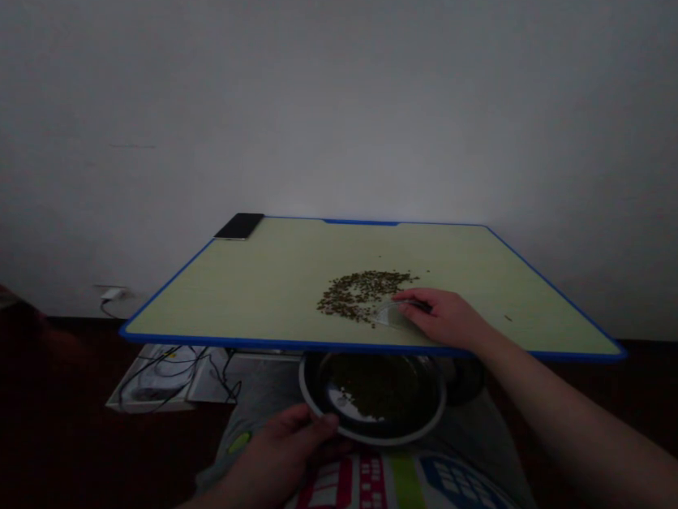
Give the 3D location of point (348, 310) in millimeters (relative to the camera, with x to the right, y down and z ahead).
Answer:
(13, 107, 367)

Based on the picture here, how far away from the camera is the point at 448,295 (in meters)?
0.32

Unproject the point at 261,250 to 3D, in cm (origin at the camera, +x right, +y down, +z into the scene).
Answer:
(-15.2, -1.0, 50.7)

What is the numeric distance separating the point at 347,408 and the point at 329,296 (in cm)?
18.6

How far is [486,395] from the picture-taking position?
380 millimetres

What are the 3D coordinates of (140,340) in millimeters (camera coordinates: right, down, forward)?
(-253, 146, 327)

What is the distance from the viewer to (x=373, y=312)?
366mm

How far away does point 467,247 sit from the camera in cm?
55.4

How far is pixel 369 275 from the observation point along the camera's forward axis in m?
0.44

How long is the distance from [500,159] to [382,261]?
445mm

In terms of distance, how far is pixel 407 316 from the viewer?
1.084 feet

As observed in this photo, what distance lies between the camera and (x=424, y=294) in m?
0.33

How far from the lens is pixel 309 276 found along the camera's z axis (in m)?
0.44

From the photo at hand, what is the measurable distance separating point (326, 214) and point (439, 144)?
345mm

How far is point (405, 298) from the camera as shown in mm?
345
